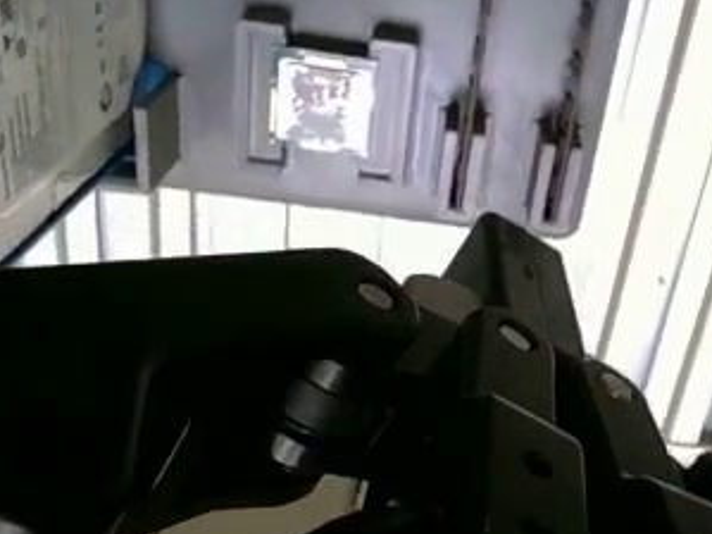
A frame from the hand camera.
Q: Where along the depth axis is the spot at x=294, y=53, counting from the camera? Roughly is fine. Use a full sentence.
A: The spot at x=294, y=53 has a depth from the camera of 34 cm.
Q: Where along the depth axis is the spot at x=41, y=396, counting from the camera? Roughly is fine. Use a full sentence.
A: The spot at x=41, y=396 has a depth from the camera of 8 cm.
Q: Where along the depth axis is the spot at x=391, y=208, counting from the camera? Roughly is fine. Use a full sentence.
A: The spot at x=391, y=208 has a depth from the camera of 38 cm.
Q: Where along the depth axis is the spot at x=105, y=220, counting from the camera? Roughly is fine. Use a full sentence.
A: The spot at x=105, y=220 has a depth from the camera of 41 cm.
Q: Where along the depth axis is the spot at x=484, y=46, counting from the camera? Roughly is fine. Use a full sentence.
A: The spot at x=484, y=46 has a depth from the camera of 34 cm.
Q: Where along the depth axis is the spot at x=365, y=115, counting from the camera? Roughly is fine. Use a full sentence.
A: The spot at x=365, y=115 has a depth from the camera of 35 cm.
